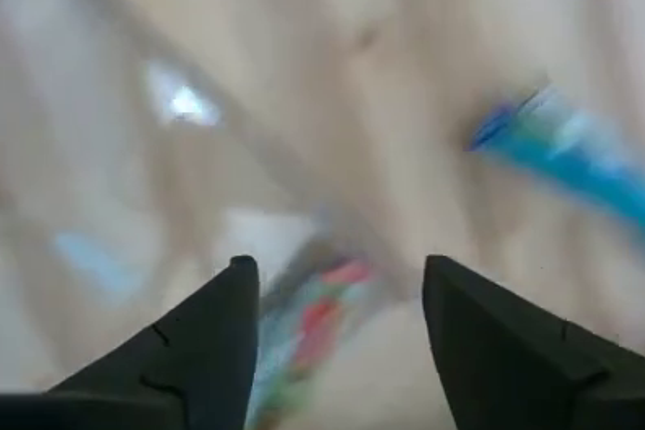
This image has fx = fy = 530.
Estimate the distance from the fingertips to the reddish-green bar seen at column 307, row 331. A rough figure will do.

16 cm

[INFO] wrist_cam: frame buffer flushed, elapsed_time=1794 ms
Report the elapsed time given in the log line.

1794 ms

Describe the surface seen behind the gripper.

Light, wood-like surface

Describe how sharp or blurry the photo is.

Very blurry

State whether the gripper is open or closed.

Open

